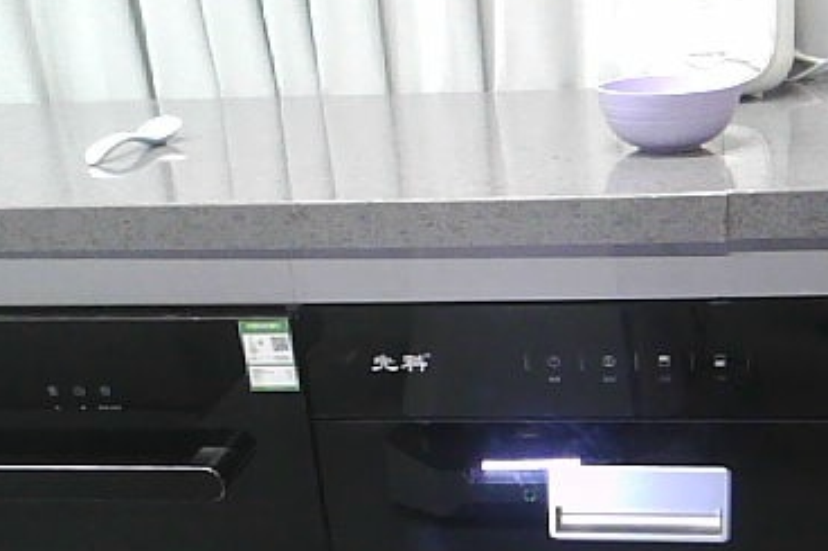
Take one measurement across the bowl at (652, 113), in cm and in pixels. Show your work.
Actual span ≈ 11.5 cm
Endpoints: (604, 113), (732, 113)
Apparent span = 732 − 604 = 128 px
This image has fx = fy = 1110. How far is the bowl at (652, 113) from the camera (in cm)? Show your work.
Depth = focal length × actual span ÷ apparent span = 1110 × 11.5 ÷ 128 = 99.7 cm
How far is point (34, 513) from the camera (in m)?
1.07
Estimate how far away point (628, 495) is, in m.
1.01
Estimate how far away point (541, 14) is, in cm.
144.6
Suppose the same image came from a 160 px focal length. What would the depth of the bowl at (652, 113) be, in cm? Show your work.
Depth = focal length × actual span ÷ apparent span = 160 × 11.5 ÷ 128 = 14.4 cm
